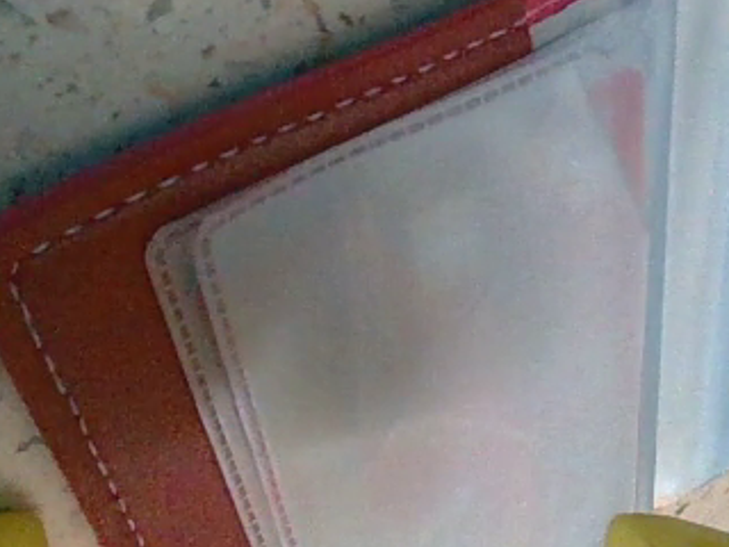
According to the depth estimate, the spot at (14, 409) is 8.3 cm from the camera.
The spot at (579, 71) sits 9.3 cm from the camera.
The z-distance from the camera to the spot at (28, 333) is 7.4 cm.
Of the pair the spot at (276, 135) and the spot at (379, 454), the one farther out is the spot at (379, 454).
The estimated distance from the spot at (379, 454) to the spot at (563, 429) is 3.1 cm.
